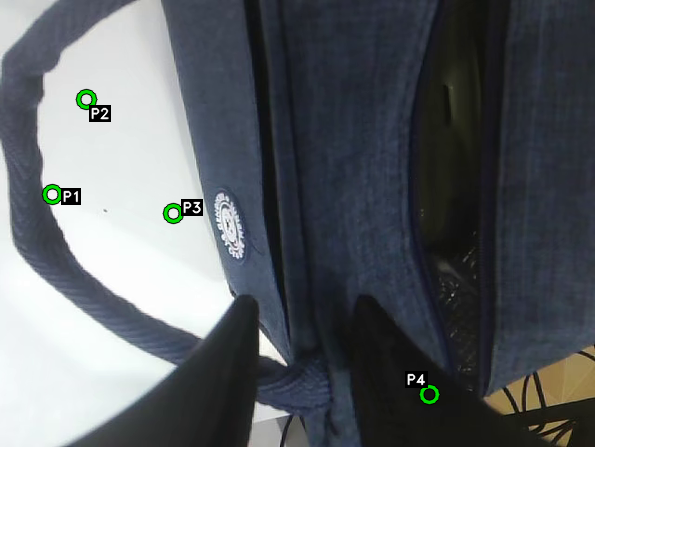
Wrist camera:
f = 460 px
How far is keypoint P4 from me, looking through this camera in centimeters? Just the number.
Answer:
7.5
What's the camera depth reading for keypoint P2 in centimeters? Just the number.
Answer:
27.0
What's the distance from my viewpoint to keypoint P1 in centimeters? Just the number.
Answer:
27.6
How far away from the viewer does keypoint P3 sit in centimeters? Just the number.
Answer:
29.8
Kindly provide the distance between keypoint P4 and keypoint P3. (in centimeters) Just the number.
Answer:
24.7
